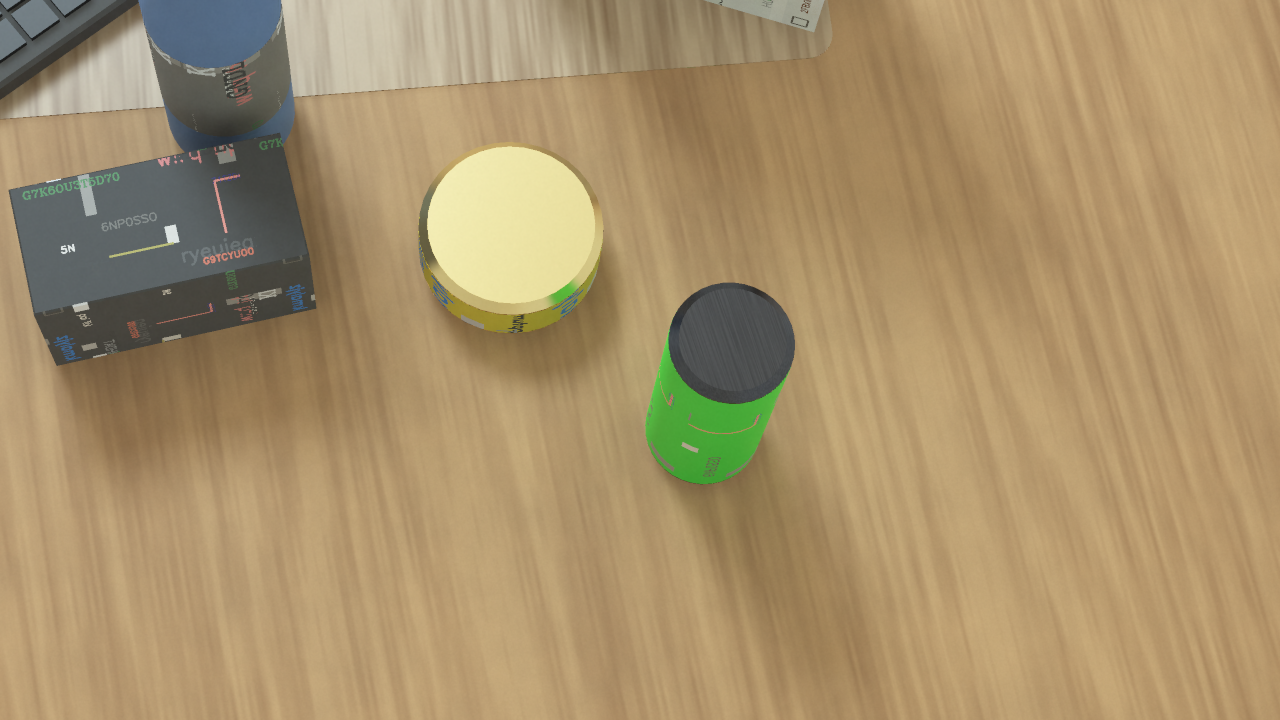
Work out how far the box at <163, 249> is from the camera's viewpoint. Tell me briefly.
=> Approximately 1134 mm.
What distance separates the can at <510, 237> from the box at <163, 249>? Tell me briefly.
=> Just about 158 mm.
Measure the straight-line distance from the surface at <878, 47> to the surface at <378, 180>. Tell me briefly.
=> About 253 mm.
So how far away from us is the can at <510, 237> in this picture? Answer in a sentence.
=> It's roughly 1187 mm from the lens.
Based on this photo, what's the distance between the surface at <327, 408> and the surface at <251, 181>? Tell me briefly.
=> approx 114 mm
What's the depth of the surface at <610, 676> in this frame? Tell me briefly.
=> 1162 mm.
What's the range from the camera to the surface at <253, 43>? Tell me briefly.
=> Somewhere near 1108 mm.
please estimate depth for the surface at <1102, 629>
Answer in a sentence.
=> It's 1186 mm away.
